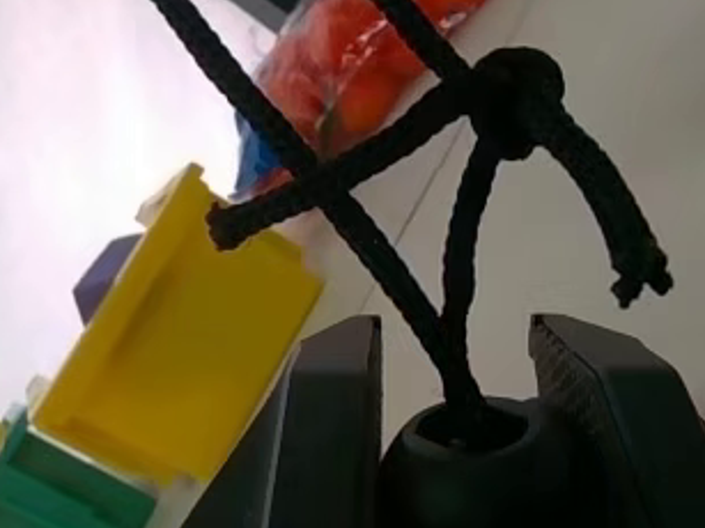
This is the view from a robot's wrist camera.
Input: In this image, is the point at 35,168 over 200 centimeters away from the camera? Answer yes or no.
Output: no
